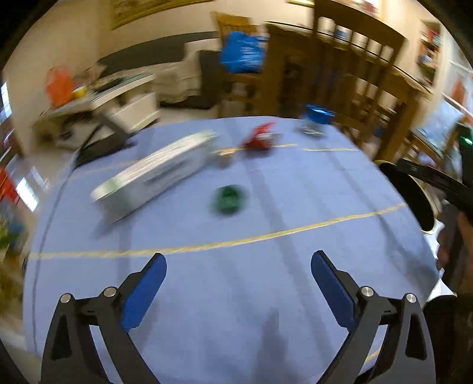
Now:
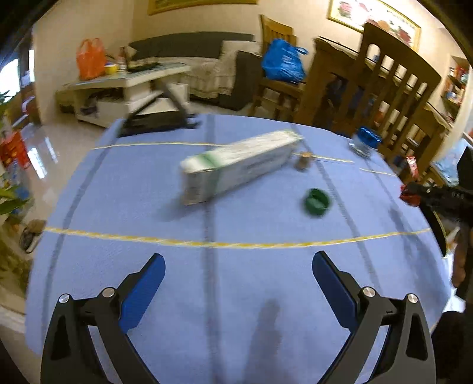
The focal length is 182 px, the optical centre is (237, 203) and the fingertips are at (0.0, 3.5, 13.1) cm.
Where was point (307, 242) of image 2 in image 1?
[212, 244]
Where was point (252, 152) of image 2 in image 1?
[147, 168]
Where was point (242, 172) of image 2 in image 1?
[148, 187]
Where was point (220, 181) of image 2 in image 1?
[131, 198]
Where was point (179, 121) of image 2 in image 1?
[116, 144]
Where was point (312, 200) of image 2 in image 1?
[223, 199]
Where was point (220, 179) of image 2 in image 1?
[128, 197]
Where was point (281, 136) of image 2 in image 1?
[186, 142]
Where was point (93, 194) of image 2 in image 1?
[56, 223]
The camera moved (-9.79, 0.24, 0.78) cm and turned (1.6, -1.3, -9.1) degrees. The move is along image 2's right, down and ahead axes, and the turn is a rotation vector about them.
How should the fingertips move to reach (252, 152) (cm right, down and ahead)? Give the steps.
Same point in image 1: (147, 168)
Lens distortion: too large to triangulate
Depth ≈ 17.1 cm
Right of the camera ≈ 1.5 cm
Down from the camera ≈ -5.0 cm
From the fingertips = (right, down, depth) - fingertips = (1.5, -5.0, 17.1) - (0.0, 3.5, 13.1) = (1.5, -8.5, 4.0) cm
If I closed now, would that point be between the fingertips? no
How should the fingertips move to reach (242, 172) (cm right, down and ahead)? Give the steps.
Same point in image 1: (148, 187)
Lens distortion: too large to triangulate
Depth ≈ 17.8 cm
Right of the camera = (x - centre x) · depth / focal length = (242 - 237) · 17.8 / 182 = 0.5 cm
Down from the camera = (y - centre y) · depth / focal length = (172 - 203) · 17.8 / 182 = -3.0 cm
From the fingertips = (right, down, depth) - fingertips = (0.5, -3.0, 17.8) - (0.0, 3.5, 13.1) = (0.5, -6.5, 4.7) cm
If I closed now, would that point be between the fingertips? no
